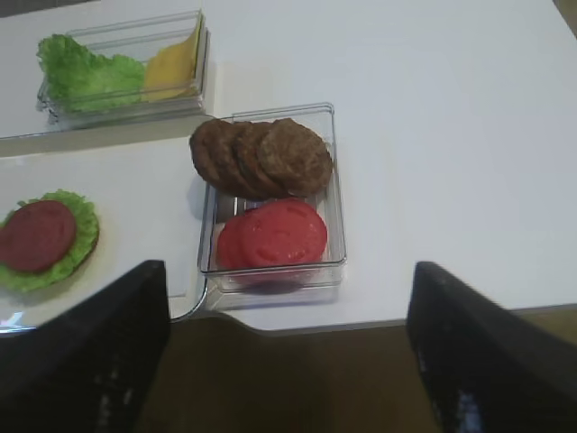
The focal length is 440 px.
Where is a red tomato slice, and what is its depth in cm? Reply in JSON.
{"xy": [285, 232], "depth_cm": 42.2}
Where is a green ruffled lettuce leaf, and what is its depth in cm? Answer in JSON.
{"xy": [22, 281], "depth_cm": 43.9}
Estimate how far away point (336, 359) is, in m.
1.199
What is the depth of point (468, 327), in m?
0.087
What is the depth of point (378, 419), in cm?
110.9
